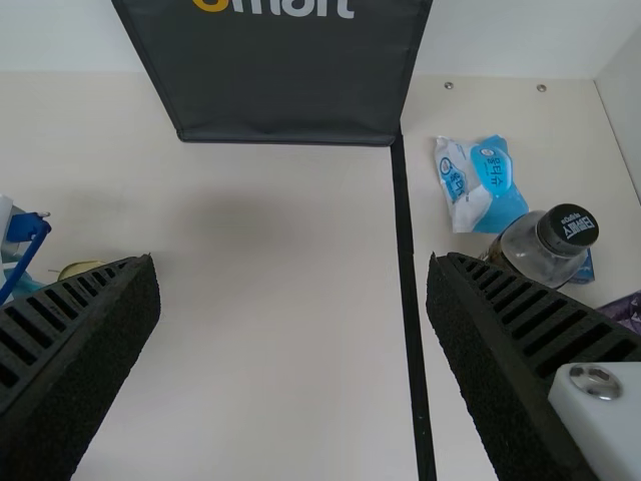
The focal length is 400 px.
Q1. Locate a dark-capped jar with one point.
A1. (x=546, y=246)

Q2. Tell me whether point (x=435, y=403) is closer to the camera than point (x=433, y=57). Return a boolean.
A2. True

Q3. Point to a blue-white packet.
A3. (x=480, y=185)

